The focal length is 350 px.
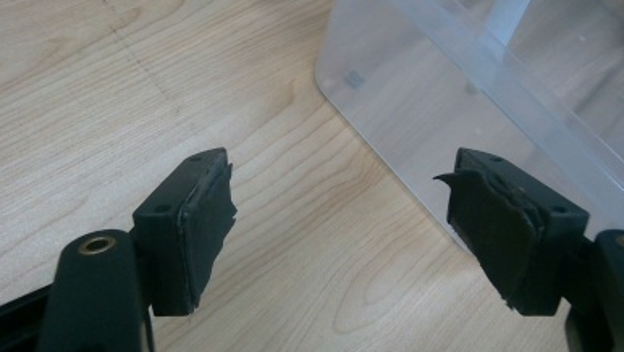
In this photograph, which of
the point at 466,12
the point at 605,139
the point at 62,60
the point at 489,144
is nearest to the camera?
the point at 466,12

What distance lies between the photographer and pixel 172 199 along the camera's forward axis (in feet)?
0.254

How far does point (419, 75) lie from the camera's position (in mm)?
160

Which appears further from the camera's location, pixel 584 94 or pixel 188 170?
pixel 584 94

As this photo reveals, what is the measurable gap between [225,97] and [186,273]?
154 mm

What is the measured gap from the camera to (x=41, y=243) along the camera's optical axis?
162mm

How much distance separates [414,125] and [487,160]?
87mm

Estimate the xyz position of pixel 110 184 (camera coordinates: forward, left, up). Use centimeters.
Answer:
(17.8, 10.3, -0.5)

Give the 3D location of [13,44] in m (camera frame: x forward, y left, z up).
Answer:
(0.196, 0.167, 0.074)

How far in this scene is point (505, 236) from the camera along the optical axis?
79mm

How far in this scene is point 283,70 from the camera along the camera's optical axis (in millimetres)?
227

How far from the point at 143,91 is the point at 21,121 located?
6.1cm

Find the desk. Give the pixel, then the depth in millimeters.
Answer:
(94, 88), 196 millimeters

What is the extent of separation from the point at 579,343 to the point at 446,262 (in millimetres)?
140

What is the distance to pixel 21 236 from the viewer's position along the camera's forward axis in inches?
6.35

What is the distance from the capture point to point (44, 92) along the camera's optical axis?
18.9 centimetres

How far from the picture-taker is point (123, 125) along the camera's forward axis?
0.628ft

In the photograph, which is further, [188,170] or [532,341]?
[532,341]
